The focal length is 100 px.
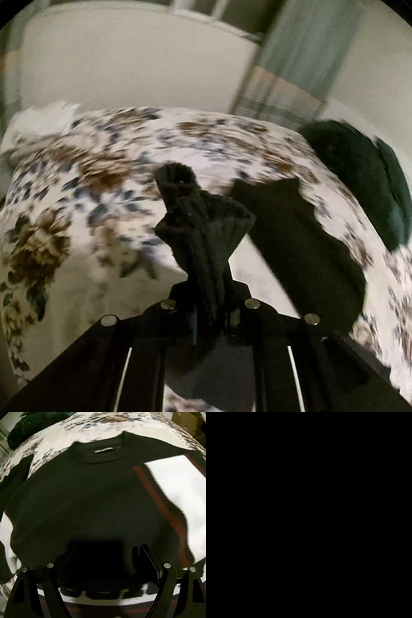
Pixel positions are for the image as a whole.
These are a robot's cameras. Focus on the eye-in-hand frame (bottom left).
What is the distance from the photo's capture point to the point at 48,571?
61mm

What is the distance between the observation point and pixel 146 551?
0.284ft

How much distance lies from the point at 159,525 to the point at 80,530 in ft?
0.37

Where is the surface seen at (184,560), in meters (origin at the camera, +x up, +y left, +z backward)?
(-0.063, -0.114, -0.090)

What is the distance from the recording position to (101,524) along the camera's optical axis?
134mm

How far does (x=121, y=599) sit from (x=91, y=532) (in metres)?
0.10

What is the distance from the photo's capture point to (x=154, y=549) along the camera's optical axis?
0.11 m

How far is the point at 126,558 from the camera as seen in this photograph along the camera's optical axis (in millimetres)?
112

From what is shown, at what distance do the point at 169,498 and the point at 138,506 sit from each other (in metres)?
0.06

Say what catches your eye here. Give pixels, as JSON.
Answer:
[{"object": "black sweater", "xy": [85, 500]}]

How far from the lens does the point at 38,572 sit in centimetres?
6.3

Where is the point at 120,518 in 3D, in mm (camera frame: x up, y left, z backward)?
(-4, -24, -132)

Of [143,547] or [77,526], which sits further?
[77,526]

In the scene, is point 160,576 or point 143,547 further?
point 143,547

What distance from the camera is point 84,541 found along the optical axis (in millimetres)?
130

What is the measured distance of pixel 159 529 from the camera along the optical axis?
4.53 inches

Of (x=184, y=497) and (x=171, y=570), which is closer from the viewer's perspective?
(x=171, y=570)

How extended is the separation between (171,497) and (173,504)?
0.01 m
